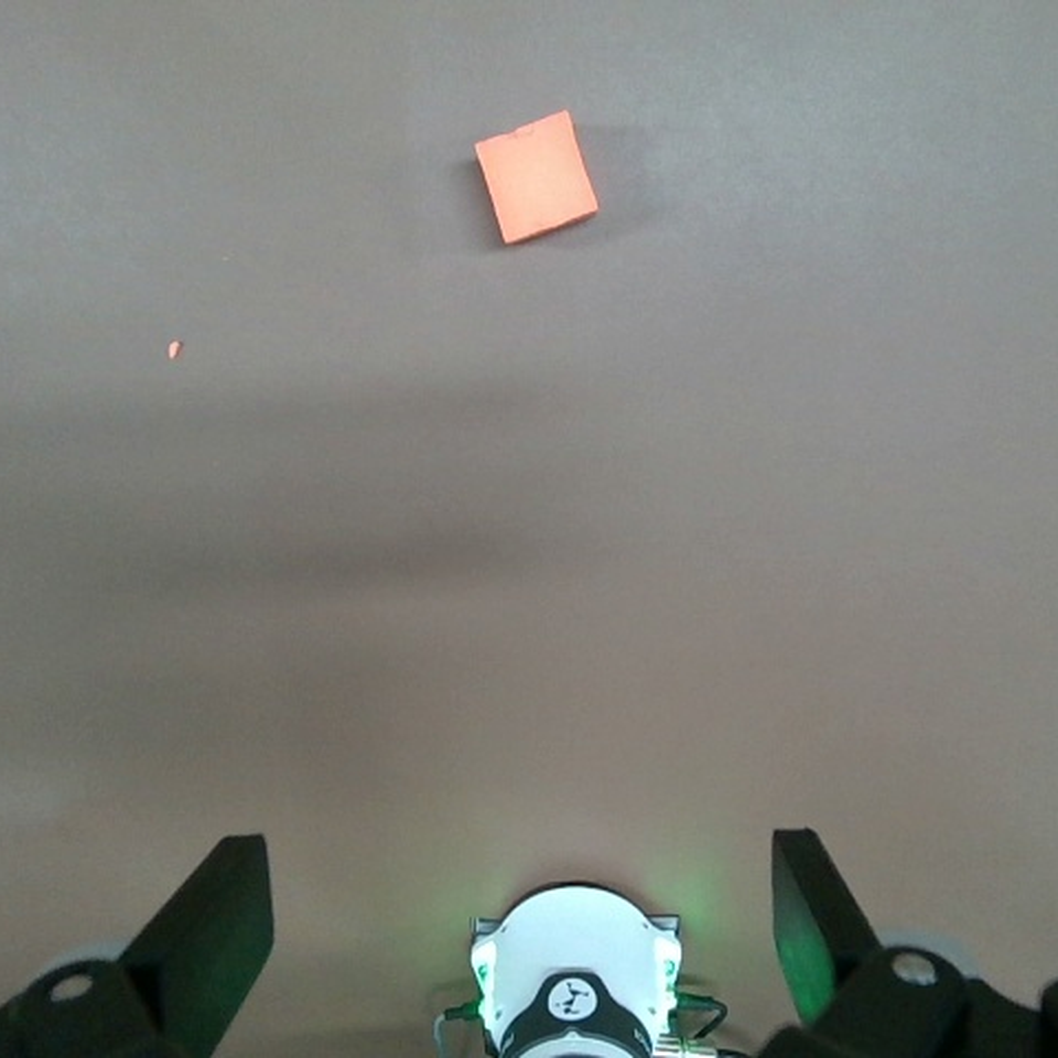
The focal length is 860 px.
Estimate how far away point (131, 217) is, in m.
0.58
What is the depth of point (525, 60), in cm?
54.7
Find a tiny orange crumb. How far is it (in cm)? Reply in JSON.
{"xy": [175, 347], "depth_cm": 60.6}
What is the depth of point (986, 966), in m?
0.78
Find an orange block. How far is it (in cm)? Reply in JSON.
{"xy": [536, 177], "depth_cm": 53.1}
